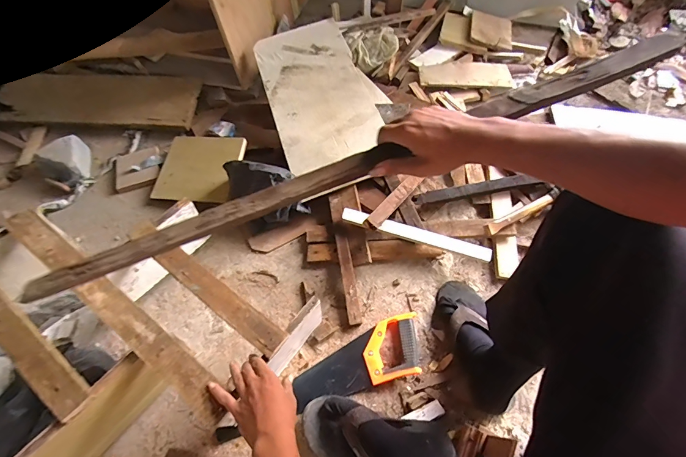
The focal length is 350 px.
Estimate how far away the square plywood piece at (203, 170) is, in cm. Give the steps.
Endpoints: (149, 197), (246, 140)
Actual size ~ 30.1 cm
Size in the image = sqrt((246 - 149)**2 + (197 - 140)**2) = 113 px
Distance from the camera = focal length * actual size / size in the image = 350 * 30.1 / 113 = 93.2 cm
